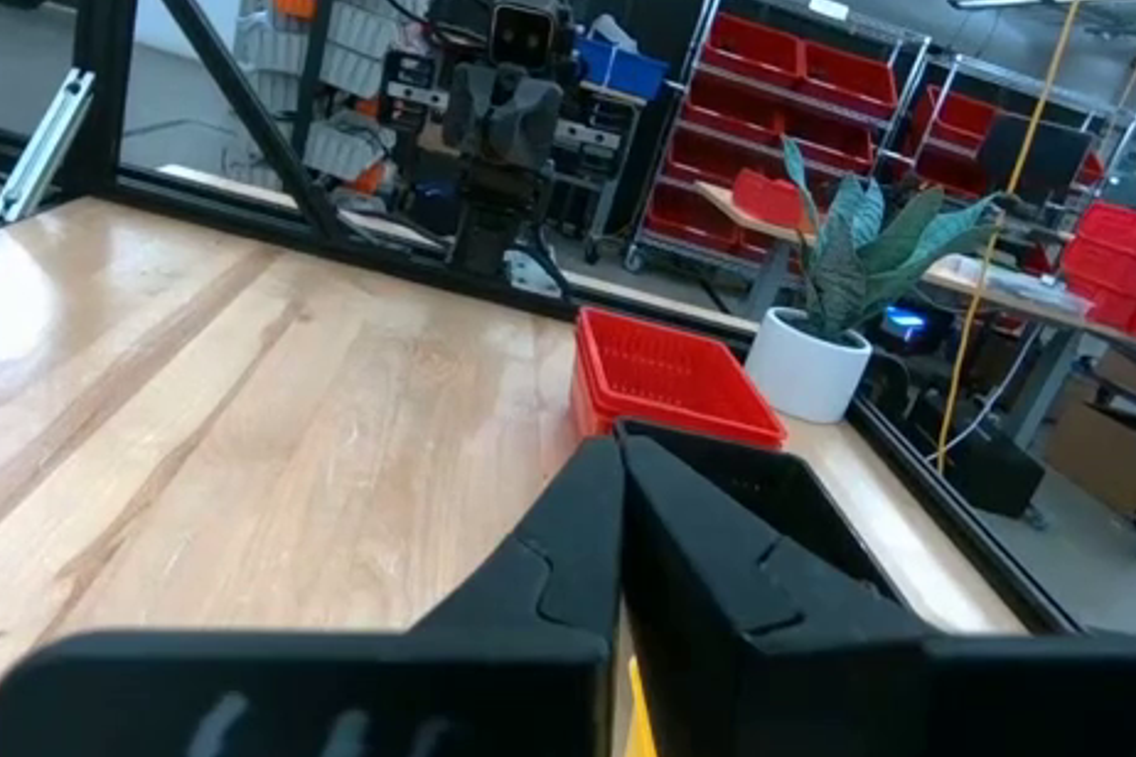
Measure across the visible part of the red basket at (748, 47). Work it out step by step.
Real span ≈ 47.1 cm
Edge pixels: (708, 35), (801, 66)
Span in the image = √((801 - 708)² + (66 - 35)²) = 98 px
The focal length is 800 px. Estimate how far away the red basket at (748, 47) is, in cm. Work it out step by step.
Distance = focal length × real span / span in the image = 800 × 47.1 / 98 = 384.5 cm
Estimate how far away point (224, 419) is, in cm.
43.2
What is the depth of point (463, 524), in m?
0.405
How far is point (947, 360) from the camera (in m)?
3.324
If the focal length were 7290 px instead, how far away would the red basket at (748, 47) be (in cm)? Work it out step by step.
Distance = focal length × real span / span in the image = 7290 × 47.1 / 98 = 3503.7 cm
